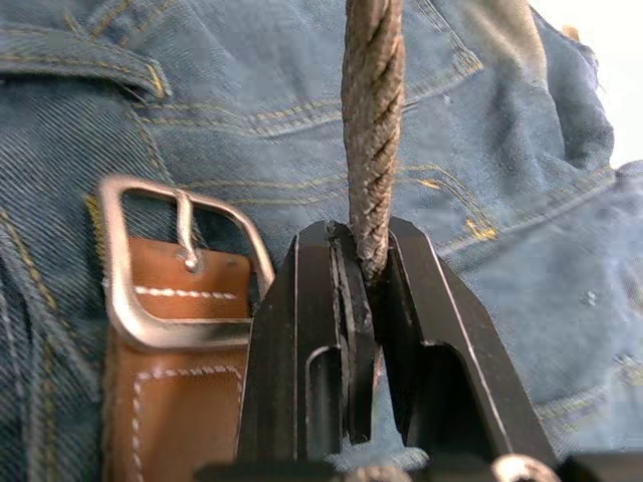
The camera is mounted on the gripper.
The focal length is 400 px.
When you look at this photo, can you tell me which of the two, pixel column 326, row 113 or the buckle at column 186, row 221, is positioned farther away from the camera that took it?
Pixel column 326, row 113
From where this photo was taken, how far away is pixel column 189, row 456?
7.6 cm
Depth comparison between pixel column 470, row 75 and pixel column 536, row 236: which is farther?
Pixel column 470, row 75
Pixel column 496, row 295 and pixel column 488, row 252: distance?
2.0 cm
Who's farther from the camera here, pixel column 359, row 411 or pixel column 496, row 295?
Pixel column 496, row 295
